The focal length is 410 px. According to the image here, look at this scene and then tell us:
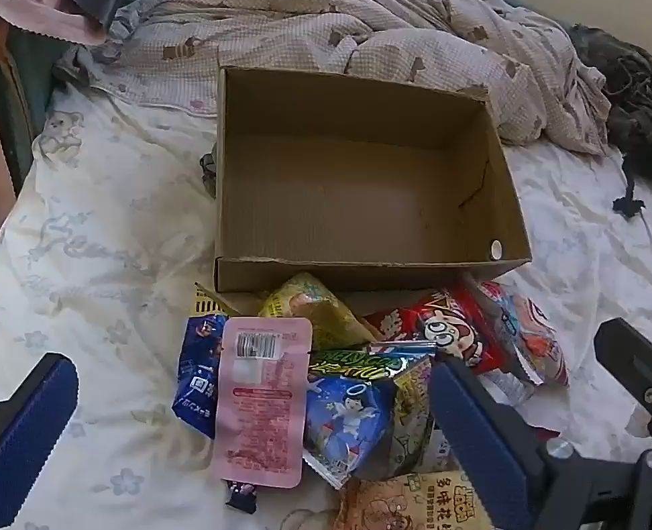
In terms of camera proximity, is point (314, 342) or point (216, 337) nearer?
point (216, 337)

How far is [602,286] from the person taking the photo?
41.5cm

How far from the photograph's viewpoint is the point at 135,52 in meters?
0.636

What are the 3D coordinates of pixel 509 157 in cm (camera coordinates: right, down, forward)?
(31.9, -17.4, 64.1)

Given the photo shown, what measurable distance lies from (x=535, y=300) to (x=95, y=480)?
1.484 feet

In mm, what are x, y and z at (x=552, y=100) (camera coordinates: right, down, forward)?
(464, -309, 685)

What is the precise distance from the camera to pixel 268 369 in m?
0.253

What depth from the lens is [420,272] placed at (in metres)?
0.330

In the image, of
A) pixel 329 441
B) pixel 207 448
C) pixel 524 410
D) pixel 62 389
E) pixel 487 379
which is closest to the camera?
pixel 62 389

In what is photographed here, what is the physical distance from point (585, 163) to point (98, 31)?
0.933m

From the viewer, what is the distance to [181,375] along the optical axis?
0.848 feet

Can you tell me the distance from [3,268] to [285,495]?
0.343m

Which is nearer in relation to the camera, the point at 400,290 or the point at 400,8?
the point at 400,290

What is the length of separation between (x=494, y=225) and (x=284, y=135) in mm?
245

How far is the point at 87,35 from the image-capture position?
0.464 meters

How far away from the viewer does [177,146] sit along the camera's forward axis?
51.3 cm

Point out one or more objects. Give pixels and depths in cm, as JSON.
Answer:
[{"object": "pink pouch", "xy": [263, 406], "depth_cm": 24.7}]

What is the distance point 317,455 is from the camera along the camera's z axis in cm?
23.5
